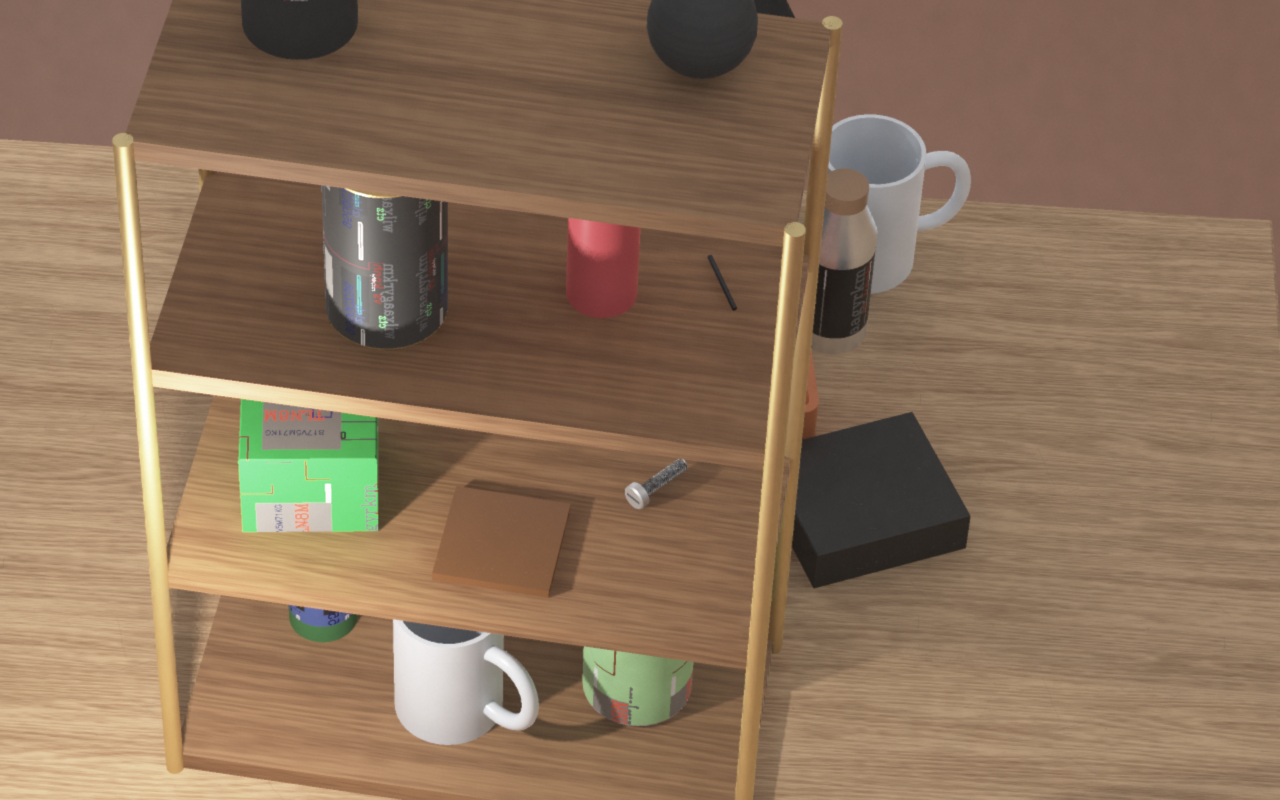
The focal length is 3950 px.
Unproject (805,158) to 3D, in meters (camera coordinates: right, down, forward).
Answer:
(0.083, -0.121, 1.988)

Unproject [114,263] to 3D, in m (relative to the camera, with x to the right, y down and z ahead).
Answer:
(-0.351, -0.091, 2.640)

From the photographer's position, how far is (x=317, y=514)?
2.237 meters

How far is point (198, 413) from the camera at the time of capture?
255.0cm

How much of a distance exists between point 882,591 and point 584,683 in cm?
21.2

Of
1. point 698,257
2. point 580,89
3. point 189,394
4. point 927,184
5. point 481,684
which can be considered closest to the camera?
point 580,89

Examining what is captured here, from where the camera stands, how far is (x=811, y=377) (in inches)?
98.95

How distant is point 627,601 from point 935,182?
149.4 centimetres

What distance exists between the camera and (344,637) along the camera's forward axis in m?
2.411

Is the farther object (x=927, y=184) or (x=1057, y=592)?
(x=927, y=184)

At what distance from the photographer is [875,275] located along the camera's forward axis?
8.638ft

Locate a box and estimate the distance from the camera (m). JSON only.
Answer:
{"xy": [873, 501], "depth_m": 2.475}

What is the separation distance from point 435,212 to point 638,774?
44.6cm

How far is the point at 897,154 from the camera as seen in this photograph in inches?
103.67

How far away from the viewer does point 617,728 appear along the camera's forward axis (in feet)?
7.779

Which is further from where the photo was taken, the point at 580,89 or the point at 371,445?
the point at 371,445

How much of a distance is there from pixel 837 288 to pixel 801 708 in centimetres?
30.5

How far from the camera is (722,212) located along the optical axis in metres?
1.960

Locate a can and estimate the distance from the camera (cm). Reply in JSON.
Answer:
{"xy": [384, 266], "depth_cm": 206.6}
